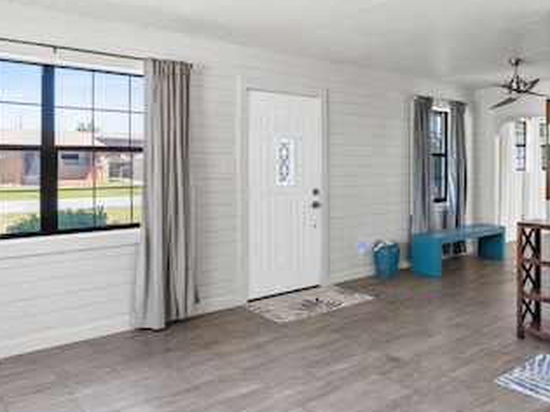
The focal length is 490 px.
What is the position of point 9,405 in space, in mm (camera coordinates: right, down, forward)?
(-1502, 1135, 3139)

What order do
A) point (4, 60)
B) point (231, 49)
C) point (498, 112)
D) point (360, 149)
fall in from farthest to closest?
point (498, 112), point (360, 149), point (231, 49), point (4, 60)

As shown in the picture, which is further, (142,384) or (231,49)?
(231,49)

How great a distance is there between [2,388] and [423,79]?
5508mm

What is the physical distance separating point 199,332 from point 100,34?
257 cm

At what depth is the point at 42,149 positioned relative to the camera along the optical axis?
4049 mm

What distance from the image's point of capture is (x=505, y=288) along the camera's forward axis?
529 centimetres

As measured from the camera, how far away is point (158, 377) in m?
3.43

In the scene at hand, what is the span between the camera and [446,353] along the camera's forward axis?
142 inches

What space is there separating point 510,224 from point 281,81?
511cm

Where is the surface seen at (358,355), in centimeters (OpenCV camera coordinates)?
(63, 108, 364)

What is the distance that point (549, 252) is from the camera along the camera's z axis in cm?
624

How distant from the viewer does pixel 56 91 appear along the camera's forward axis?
4058mm

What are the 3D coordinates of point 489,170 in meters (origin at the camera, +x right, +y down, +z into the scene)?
(3.35, -0.56, 7.29)

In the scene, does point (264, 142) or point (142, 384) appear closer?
point (142, 384)

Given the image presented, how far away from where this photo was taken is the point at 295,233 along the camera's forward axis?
533cm

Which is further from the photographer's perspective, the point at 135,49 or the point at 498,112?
the point at 498,112

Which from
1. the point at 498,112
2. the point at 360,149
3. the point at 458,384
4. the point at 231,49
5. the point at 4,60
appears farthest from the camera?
the point at 498,112

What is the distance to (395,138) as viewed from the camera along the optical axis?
20.1ft

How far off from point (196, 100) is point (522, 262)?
3.14 m

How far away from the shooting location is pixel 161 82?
4227 millimetres

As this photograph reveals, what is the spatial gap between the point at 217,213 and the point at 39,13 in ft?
7.11

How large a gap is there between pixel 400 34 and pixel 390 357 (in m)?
2.67
